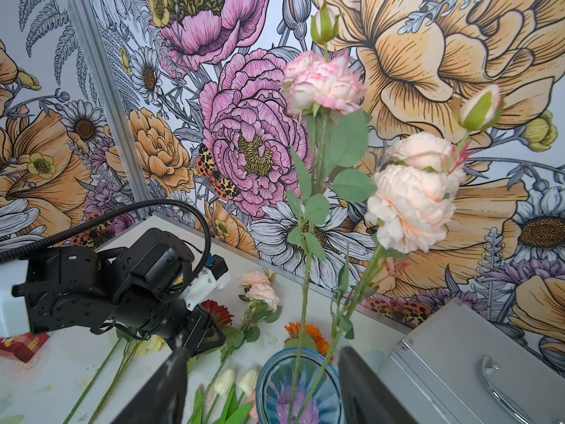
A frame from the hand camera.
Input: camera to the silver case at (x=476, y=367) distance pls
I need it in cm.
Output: 35.6 centimetres
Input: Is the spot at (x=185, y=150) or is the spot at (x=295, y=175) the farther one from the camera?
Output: the spot at (x=185, y=150)
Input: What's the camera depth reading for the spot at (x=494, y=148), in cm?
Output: 37.3 centimetres
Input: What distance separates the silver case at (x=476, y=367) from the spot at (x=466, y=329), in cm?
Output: 5.8 centimetres
